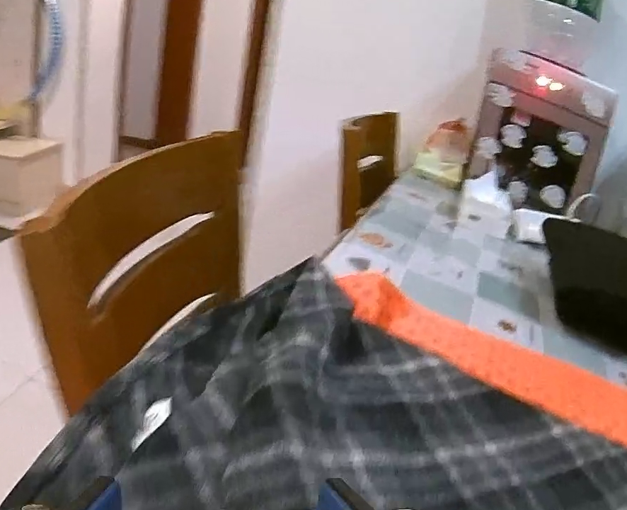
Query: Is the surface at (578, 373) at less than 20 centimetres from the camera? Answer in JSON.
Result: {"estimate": false}
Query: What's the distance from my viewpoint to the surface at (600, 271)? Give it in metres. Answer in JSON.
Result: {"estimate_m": 0.644}
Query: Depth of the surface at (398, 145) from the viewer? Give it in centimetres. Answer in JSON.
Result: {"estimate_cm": 132.9}
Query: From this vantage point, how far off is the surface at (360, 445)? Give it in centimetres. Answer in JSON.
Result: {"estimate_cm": 35.4}
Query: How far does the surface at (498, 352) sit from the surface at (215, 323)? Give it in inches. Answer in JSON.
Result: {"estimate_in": 12.6}
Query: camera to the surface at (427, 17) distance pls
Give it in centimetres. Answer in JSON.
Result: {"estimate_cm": 121.9}
